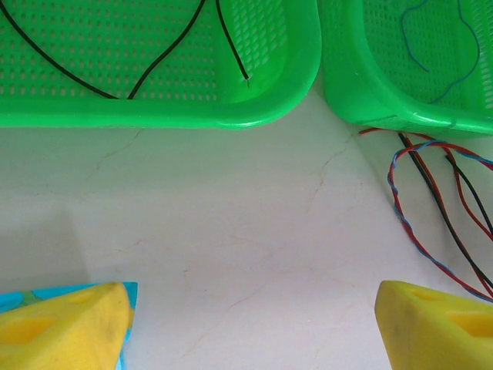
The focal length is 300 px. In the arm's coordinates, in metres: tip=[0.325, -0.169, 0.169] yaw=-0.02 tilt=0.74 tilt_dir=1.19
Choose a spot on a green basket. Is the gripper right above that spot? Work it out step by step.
Green basket: at (106, 42)
Where the gripper would land: (191, 273)
Gap right in the image: about -0.077 m
Gap up in the image: about 0.185 m
Image right, in the arm's axes = (cos(yaw), sin(yaw)) = (cos(-0.02), sin(-0.02)) = (1.000, -0.020)
Image up, in the arm's axes = (-sin(yaw), cos(yaw)) = (0.020, 1.000)
Move = gap right * image right + gap up * image up = -0.077 * (1.000, -0.020) + 0.185 * (0.020, 1.000) = (-0.073, 0.187) m
Goal = tip + move = (0.325, -0.169) + (-0.073, 0.187) = (0.252, 0.018) m
Length of the move = sqrt((-0.073)^2 + 0.187^2) = 0.201 m
Lined up (within 0.02 m)? 0.201 >= 0.02, so no
